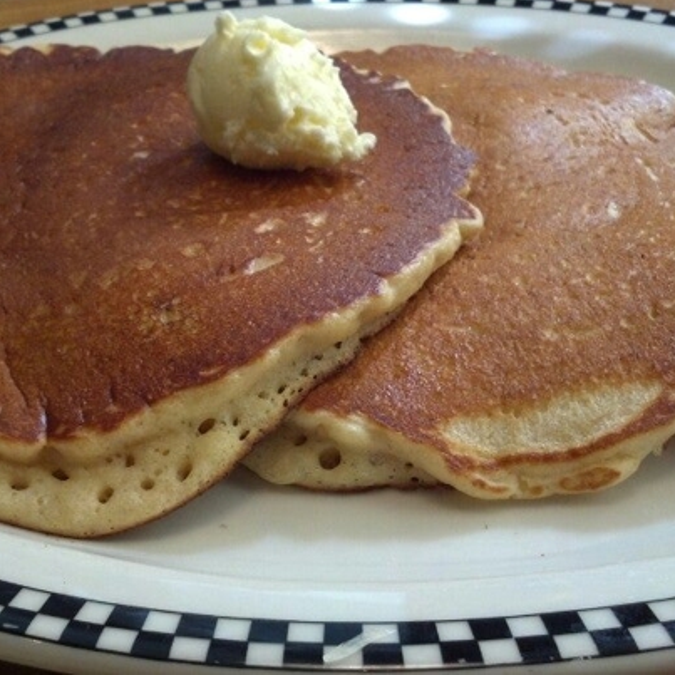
> Width of the butter pat please.
Just about 4.6 centimetres.
> What's the distance from my viewpoint to the butter pat?
I'd estimate 33.8 centimetres.
